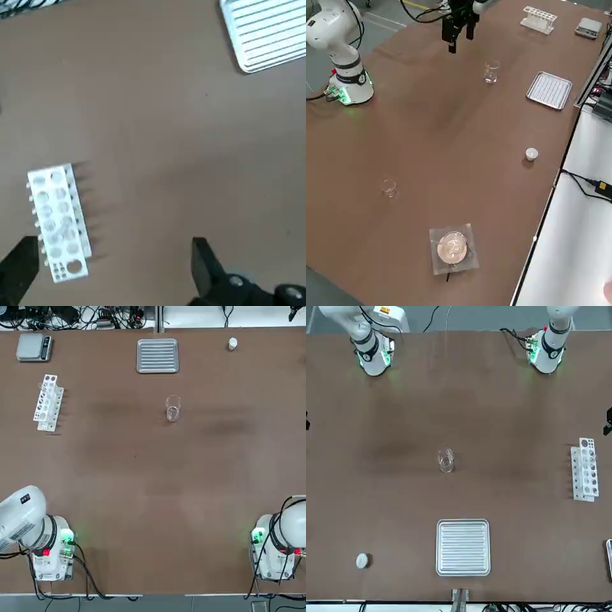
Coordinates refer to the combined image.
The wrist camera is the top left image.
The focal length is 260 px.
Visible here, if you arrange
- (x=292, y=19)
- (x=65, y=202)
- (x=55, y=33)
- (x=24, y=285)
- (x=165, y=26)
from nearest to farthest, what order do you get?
(x=24, y=285) < (x=65, y=202) < (x=55, y=33) < (x=165, y=26) < (x=292, y=19)

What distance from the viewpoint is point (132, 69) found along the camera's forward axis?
1.991 ft

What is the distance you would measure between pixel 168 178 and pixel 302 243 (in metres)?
0.378

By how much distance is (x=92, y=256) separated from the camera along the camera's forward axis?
604 millimetres

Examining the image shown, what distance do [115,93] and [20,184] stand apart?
301mm

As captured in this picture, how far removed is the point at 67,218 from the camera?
19.59 inches

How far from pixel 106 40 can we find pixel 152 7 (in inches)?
5.20

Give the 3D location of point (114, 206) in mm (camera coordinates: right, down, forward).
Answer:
(-91, 125, 609)

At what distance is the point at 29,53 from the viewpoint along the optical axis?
57.0 cm

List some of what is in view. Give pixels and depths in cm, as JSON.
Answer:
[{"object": "white test tube rack", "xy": [58, 222], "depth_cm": 49.5}]

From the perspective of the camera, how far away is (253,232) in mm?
663

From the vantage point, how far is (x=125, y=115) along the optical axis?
60.7 cm

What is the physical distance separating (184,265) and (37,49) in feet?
2.005

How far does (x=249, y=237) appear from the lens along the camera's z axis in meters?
0.662

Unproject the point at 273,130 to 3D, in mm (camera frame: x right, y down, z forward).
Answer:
(291, -54, 663)

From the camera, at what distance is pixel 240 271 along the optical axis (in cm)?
66.1

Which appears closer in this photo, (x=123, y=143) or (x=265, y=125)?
(x=123, y=143)

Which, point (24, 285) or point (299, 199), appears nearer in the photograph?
point (24, 285)
